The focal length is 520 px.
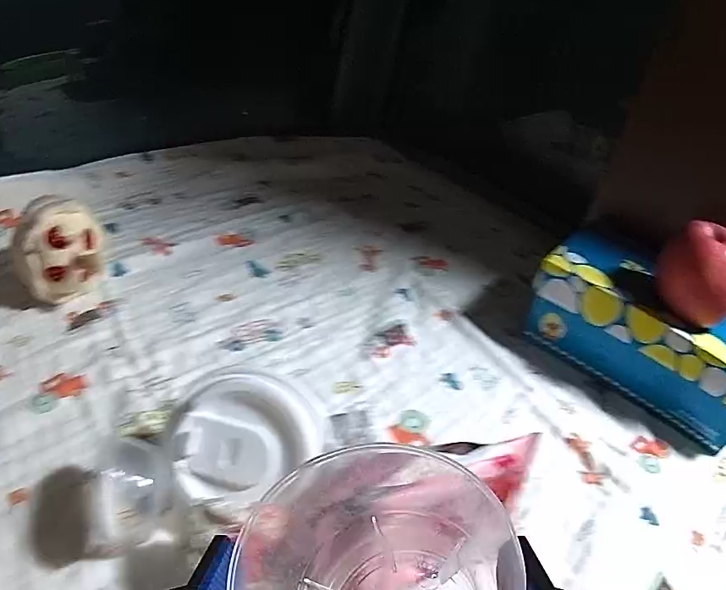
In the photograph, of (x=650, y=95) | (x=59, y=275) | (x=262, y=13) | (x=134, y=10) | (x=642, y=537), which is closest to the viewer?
(x=642, y=537)

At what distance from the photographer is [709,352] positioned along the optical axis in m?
0.349

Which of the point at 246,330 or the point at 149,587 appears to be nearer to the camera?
the point at 149,587

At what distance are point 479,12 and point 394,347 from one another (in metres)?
0.588

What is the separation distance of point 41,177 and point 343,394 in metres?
0.445

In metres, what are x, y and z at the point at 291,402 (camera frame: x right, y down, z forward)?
(-0.037, 0.055, 0.265)

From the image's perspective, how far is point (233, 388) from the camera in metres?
0.259

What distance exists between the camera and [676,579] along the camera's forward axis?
0.261 meters

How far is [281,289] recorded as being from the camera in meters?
0.462

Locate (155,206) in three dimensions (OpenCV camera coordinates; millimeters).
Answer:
(-237, -112, 569)

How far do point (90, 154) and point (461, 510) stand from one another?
0.648 meters

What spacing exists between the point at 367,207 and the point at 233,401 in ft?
1.399

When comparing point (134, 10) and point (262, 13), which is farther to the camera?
point (262, 13)

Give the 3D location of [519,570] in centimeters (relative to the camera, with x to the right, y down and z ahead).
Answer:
(3.1, 5.2, 8.6)

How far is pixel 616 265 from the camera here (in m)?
0.443

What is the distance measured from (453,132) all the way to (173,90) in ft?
1.403

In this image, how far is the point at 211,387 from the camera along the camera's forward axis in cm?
25.9

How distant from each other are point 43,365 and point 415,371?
0.288 metres

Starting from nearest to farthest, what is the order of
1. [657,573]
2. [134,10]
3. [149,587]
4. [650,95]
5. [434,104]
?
1. [149,587]
2. [657,573]
3. [650,95]
4. [134,10]
5. [434,104]

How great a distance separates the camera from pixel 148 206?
56.5 centimetres

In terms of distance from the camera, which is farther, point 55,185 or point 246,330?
point 55,185

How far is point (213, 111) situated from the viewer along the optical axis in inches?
27.39

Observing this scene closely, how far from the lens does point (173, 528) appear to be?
0.826 feet
